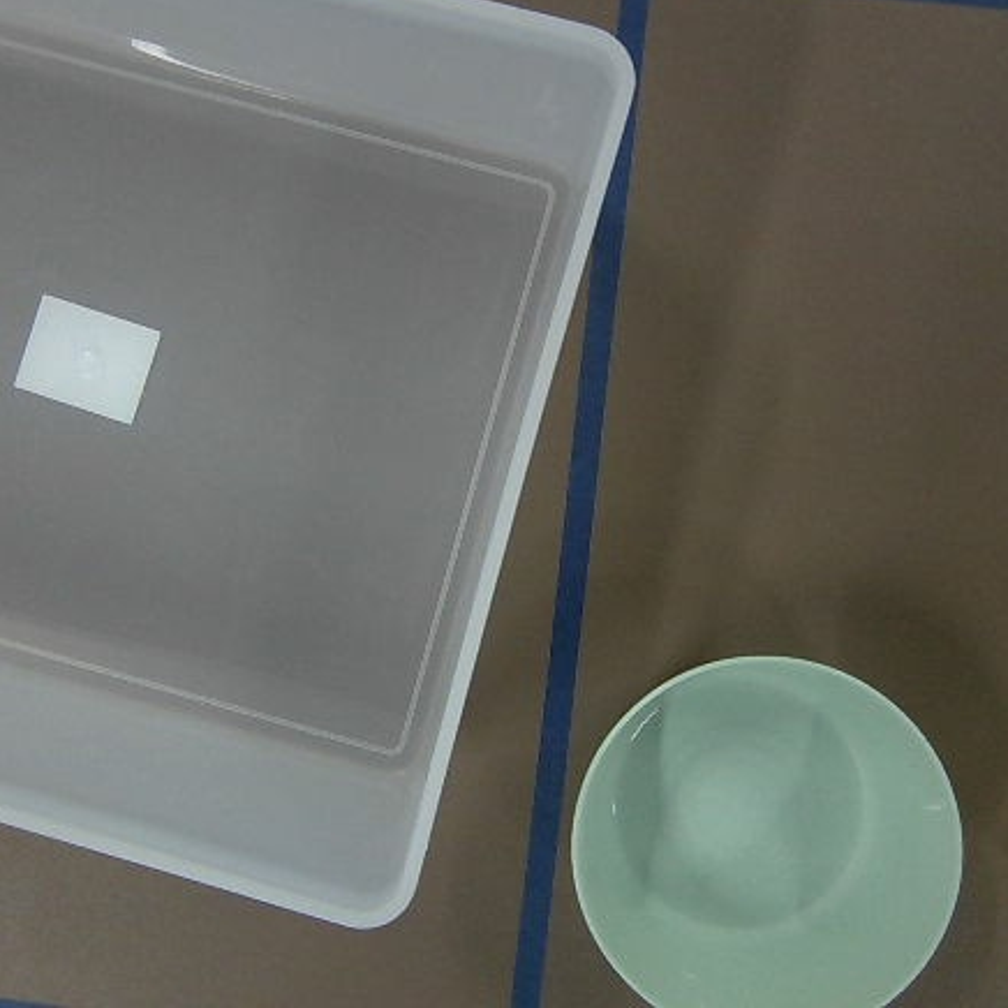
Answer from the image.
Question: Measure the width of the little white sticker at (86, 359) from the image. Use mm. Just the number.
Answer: 45

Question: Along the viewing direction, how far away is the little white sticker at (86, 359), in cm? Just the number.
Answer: 38.4

